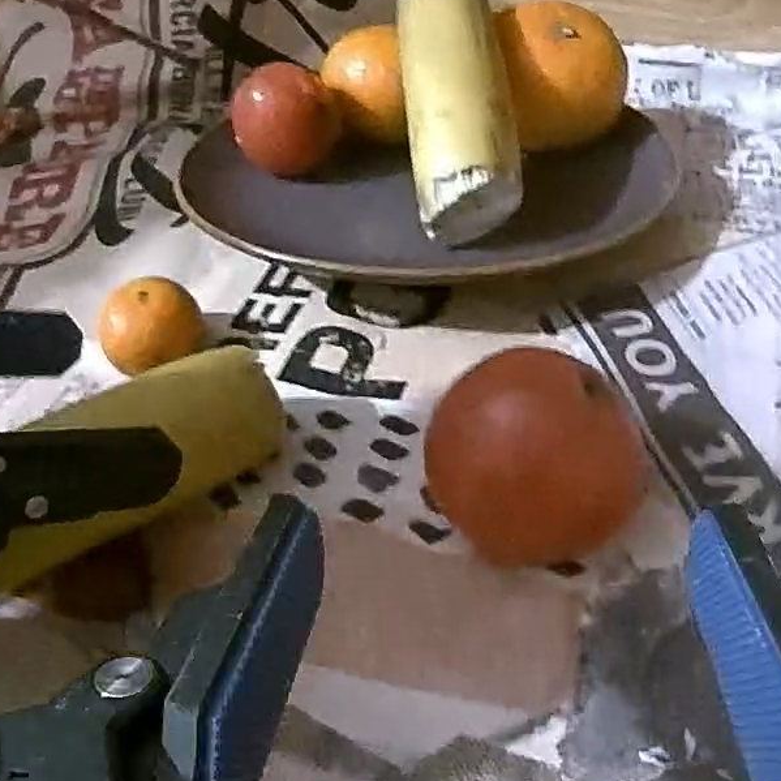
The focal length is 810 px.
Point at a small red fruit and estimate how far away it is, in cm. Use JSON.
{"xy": [284, 117], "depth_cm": 29.1}
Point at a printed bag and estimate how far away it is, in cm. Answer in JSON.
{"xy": [30, 89], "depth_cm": 37.0}
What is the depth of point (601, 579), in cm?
18.2
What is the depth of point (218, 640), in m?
0.08
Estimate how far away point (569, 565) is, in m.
0.19
